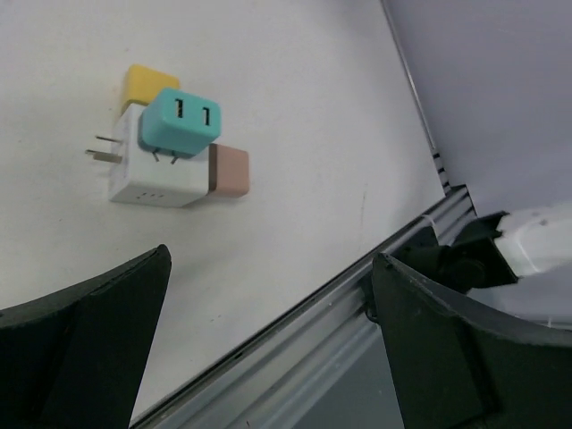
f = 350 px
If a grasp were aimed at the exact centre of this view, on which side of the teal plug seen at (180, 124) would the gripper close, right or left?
Right

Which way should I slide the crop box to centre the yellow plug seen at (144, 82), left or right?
Left

